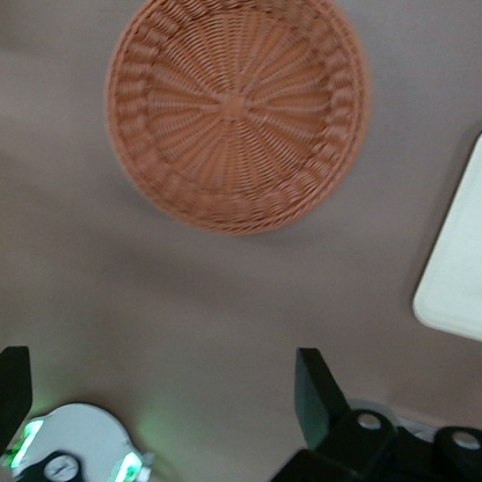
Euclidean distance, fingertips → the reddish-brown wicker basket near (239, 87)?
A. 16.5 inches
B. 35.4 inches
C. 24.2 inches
A.
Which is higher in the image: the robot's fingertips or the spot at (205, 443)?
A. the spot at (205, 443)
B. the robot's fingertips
B.
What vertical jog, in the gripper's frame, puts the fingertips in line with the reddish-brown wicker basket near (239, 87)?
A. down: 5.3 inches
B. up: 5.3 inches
B.
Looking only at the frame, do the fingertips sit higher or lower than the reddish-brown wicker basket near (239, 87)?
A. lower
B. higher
A.
